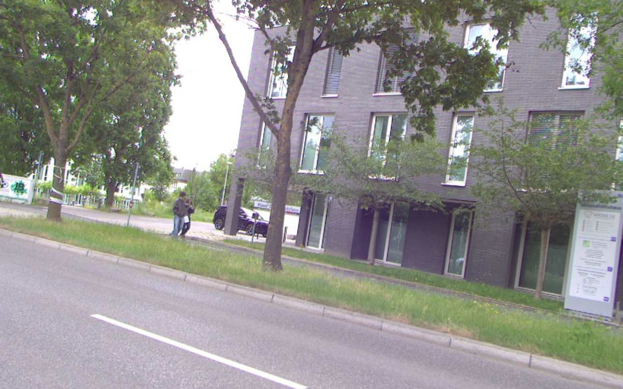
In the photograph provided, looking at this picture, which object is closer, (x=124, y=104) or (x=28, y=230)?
(x=28, y=230)

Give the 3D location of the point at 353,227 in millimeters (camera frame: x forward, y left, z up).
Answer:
(20296, -1774, -1392)

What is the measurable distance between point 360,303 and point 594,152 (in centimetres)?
1001

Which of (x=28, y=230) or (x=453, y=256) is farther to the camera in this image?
(x=453, y=256)

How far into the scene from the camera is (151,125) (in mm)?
32313

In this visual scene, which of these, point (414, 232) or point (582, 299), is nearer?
point (582, 299)

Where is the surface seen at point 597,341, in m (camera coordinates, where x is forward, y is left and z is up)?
(6.74, -4.01, -1.99)

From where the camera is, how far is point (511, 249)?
1677 centimetres

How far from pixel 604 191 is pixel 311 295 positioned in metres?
8.31

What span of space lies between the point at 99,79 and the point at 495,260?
14875 millimetres

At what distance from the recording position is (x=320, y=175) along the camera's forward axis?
58.3 feet

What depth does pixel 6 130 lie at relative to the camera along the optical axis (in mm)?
26353

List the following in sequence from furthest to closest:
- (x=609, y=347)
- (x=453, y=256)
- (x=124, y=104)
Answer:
(x=453, y=256)
(x=124, y=104)
(x=609, y=347)

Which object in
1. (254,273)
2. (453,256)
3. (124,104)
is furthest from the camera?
(453,256)

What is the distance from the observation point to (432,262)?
64.5 feet

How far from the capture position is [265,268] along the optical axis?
10.5 metres

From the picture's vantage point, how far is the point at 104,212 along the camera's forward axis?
99.6ft

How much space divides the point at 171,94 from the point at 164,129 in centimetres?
257

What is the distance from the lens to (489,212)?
14.6m

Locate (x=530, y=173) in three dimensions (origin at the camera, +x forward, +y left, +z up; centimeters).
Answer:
(1471, -664, 60)

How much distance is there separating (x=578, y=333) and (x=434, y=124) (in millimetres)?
5257

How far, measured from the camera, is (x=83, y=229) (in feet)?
44.7

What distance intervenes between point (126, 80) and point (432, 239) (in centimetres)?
1300
